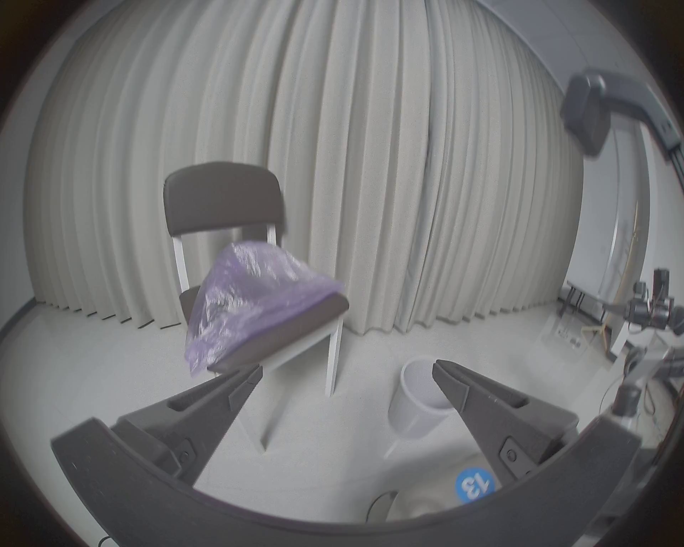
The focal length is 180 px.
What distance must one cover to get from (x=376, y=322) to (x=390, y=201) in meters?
0.693

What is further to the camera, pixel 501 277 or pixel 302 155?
pixel 501 277

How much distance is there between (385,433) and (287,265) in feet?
2.138

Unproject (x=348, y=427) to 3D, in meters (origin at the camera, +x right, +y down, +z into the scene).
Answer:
(0.023, 0.531, 0.532)

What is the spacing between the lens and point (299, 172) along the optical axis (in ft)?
2.285

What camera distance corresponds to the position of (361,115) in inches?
25.93

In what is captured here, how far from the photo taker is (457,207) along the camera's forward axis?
2.966ft

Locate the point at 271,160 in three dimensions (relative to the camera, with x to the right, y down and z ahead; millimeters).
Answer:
(-284, -467, 651)

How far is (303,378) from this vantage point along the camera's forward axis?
2.354 feet

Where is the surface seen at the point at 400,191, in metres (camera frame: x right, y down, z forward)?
(0.288, -0.411, 0.837)

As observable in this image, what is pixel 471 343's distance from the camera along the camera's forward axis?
995 mm

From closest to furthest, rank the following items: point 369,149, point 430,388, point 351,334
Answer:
point 430,388 → point 369,149 → point 351,334

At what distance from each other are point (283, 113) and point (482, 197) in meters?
1.185

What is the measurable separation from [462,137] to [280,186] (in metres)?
0.998

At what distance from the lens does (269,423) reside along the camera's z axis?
501 millimetres

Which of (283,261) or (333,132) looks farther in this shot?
(333,132)

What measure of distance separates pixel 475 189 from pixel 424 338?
3.217 ft

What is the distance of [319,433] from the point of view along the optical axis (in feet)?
1.642

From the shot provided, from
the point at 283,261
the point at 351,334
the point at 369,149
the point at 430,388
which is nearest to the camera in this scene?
the point at 283,261

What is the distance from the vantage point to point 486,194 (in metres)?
0.913

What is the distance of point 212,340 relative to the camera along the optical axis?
0.865ft

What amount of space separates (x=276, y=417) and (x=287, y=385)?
15.2 centimetres

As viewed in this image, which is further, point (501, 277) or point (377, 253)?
point (501, 277)
